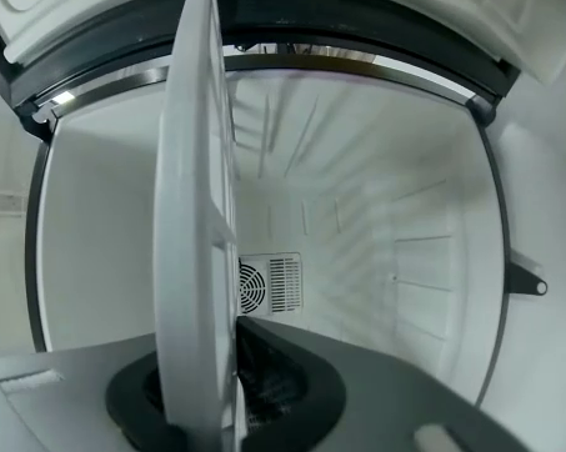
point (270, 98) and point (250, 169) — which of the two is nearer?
point (270, 98)

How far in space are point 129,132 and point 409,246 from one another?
430mm

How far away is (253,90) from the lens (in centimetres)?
13.5

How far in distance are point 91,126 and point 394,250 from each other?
1.516 ft

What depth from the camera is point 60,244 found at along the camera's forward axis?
0.307 ft

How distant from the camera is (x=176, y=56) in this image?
0.179 ft

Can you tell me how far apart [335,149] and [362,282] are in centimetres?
23.7

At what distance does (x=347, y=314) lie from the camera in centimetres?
32.7

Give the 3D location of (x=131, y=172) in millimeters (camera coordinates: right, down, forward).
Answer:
(-198, -75, 196)

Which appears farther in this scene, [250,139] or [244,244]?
[244,244]

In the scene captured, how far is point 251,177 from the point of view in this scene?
29.1 cm

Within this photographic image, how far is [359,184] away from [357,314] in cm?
23.6

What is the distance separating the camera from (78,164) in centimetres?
11.3

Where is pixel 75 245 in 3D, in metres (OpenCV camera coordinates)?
(-0.194, 0.019, 0.111)

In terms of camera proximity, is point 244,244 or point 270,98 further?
point 244,244

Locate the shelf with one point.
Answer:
(198, 225)

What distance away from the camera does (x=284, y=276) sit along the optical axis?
31.4 centimetres

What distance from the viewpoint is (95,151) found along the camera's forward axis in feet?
0.427
